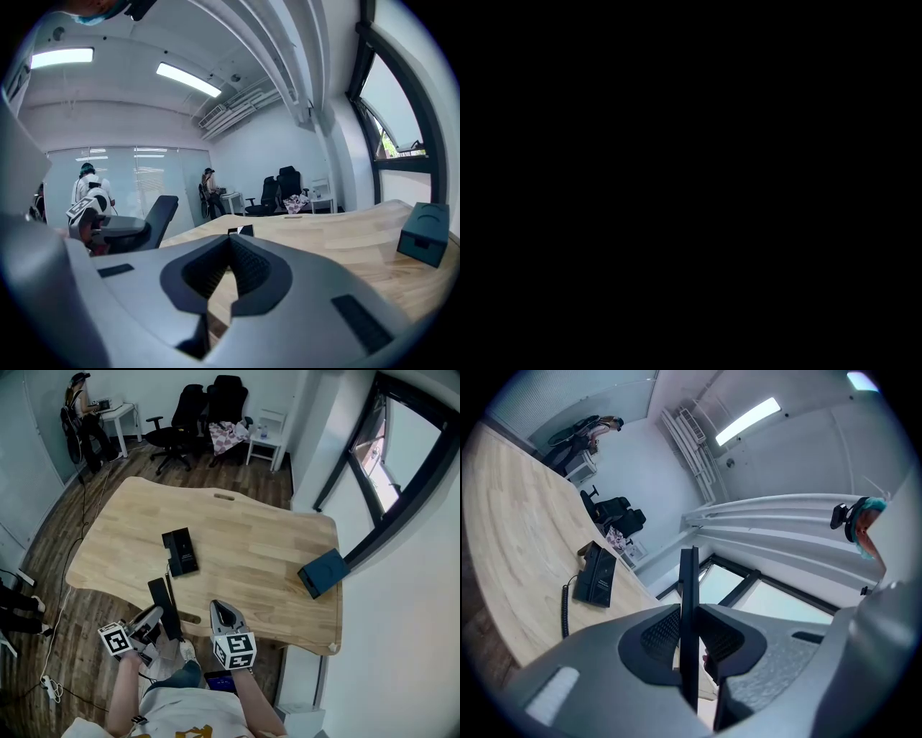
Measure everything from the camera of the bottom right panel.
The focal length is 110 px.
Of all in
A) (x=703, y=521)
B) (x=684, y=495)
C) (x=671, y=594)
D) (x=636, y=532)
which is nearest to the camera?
(x=671, y=594)

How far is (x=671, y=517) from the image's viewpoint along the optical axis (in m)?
2.635

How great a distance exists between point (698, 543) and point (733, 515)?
0.871 m

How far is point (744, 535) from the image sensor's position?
143.5 centimetres

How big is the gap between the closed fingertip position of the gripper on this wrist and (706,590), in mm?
1771

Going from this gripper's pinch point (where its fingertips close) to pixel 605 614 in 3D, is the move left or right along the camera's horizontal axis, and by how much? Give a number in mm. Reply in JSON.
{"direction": "left", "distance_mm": 274}

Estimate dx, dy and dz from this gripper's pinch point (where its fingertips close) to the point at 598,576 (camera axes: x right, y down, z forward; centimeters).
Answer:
(-29.1, 2.2, 16.1)

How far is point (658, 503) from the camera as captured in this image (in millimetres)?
2413

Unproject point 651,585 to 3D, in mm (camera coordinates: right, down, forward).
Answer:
(-629, 532, 1648)

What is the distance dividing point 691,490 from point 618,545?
7.359 feet

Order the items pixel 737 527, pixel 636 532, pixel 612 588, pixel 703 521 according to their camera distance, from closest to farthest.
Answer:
pixel 612 588 < pixel 737 527 < pixel 703 521 < pixel 636 532

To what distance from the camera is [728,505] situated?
1.287m

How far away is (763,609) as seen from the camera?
94.0 centimetres

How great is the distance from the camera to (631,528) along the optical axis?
2.157 meters

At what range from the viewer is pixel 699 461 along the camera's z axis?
6.887 feet

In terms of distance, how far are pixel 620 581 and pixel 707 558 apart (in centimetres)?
160.2

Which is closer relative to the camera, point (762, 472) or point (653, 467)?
point (762, 472)

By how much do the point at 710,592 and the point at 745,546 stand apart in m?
0.887

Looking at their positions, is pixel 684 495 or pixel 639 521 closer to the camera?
pixel 639 521

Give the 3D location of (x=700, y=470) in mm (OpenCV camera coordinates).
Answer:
(206, -1884, 2175)

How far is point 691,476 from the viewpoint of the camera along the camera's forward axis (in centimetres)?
260.6

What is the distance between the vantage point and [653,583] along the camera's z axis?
165.5 cm

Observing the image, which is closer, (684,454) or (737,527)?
(737,527)

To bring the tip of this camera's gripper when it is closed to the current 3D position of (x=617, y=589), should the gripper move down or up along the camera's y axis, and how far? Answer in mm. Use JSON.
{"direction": "down", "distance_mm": 114}

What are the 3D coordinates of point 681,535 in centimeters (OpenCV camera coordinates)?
(-21.4, -36.1, 234.8)

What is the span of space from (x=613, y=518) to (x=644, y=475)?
1.241m

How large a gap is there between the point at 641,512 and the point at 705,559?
67.41 inches
